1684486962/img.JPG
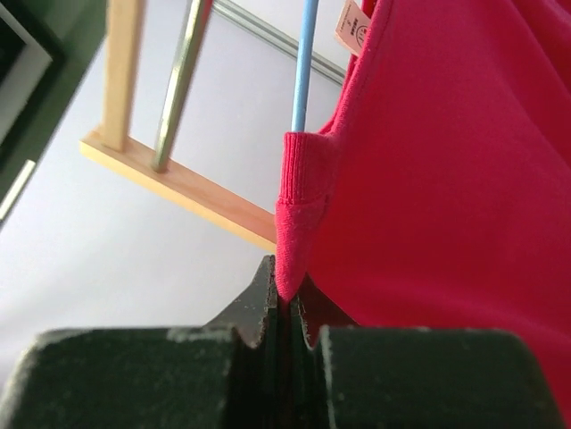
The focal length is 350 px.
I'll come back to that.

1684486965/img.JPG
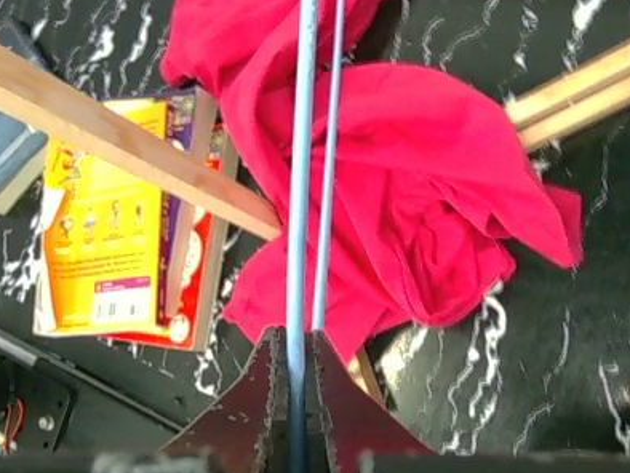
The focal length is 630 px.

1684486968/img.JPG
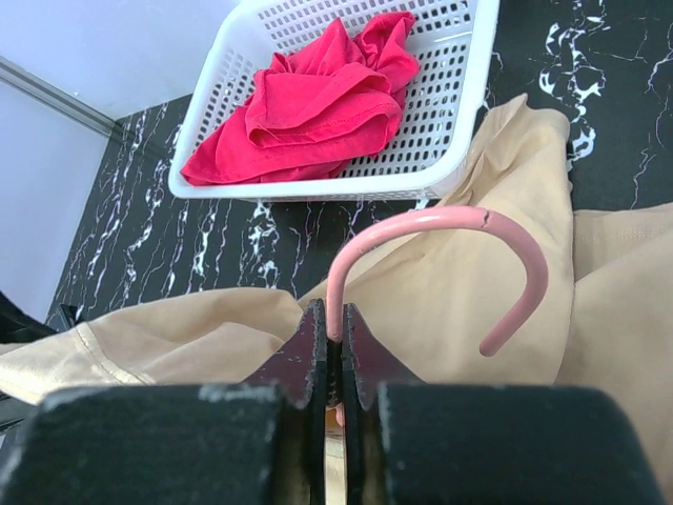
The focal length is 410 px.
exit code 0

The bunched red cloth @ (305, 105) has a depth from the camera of 41.4 centimetres.
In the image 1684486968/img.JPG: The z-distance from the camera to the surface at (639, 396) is 25.1 centimetres.
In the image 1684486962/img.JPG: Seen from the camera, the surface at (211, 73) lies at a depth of 85.1 centimetres.
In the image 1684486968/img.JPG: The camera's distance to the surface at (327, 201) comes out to 47.3 centimetres.
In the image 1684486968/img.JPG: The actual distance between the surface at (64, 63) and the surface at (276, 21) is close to 43.5 centimetres.
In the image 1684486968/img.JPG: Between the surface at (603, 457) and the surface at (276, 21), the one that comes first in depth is the surface at (603, 457).
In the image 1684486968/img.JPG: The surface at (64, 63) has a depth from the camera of 69.5 centimetres.
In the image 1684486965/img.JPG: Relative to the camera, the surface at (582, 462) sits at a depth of 3.4 centimetres.
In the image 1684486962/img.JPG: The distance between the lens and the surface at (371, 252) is 17.3 centimetres.
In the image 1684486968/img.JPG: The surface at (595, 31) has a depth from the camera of 36.8 centimetres.
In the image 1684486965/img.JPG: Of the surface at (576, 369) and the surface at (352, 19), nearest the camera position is the surface at (576, 369).
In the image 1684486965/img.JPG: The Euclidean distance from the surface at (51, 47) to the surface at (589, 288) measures 63.4 centimetres.
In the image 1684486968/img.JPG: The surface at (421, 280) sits 35.3 centimetres from the camera.
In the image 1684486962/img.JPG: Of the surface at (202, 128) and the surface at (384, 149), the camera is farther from the surface at (202, 128).
